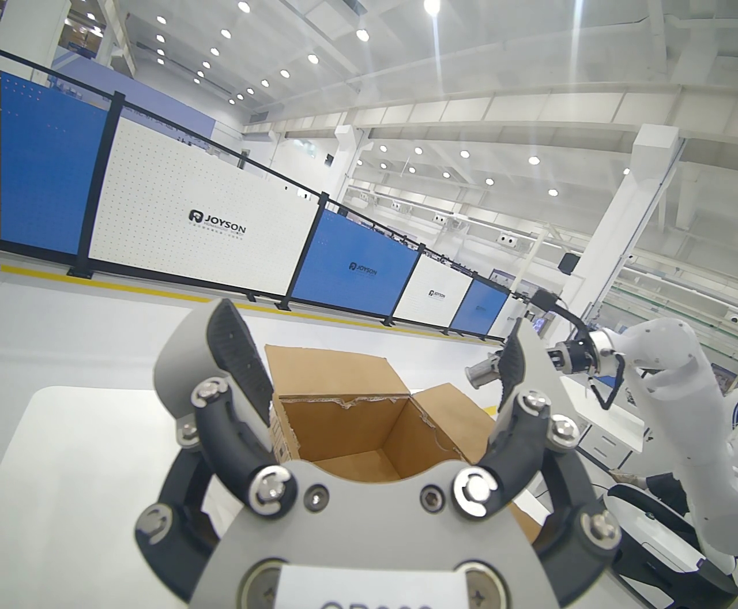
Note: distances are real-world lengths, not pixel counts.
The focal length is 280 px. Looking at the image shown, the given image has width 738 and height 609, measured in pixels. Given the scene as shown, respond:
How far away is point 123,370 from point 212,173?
4.785ft

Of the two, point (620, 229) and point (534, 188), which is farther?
point (534, 188)

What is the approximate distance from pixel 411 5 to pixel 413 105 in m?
2.627

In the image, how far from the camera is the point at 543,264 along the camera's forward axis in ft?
26.027

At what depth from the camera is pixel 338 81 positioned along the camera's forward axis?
26.966 ft

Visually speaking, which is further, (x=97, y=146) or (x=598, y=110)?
(x=598, y=110)

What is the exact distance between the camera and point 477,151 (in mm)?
7818

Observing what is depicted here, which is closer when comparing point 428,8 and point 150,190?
point 150,190

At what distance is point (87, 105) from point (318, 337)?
7.126ft

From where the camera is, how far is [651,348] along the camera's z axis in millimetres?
378

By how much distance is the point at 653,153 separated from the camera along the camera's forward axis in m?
4.573

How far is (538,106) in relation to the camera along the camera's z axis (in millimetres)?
6124

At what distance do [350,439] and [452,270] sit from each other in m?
3.765

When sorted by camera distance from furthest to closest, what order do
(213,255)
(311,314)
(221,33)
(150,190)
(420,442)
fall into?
1. (221,33)
2. (311,314)
3. (213,255)
4. (150,190)
5. (420,442)

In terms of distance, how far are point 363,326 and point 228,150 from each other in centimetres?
217.7

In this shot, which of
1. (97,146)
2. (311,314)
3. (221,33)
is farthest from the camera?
(221,33)

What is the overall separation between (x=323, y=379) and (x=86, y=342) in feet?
5.118

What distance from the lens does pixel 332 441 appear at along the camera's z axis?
542 millimetres

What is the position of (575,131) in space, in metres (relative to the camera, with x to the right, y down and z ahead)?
(4.644, -4.041, 6.117)

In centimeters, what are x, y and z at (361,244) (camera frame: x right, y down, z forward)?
(-16.5, -65.6, 303.4)

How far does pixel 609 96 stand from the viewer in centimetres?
526.6

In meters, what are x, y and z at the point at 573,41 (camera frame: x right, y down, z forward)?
(3.843, -5.134, 4.806)

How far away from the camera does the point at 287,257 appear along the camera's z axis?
260.5 centimetres
